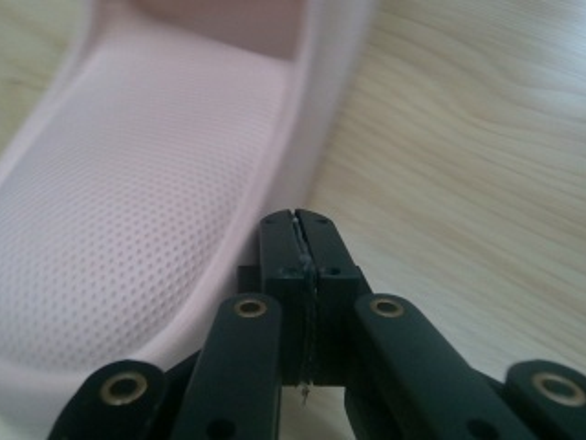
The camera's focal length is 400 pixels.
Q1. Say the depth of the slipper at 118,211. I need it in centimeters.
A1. 10.6

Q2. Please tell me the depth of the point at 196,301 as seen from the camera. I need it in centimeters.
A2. 9.2

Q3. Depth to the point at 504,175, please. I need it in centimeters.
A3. 14.0

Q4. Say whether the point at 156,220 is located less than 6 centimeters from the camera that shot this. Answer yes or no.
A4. No.

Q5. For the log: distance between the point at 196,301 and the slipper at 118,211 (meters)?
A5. 0.036

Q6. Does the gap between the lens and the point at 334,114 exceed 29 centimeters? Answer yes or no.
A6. No.

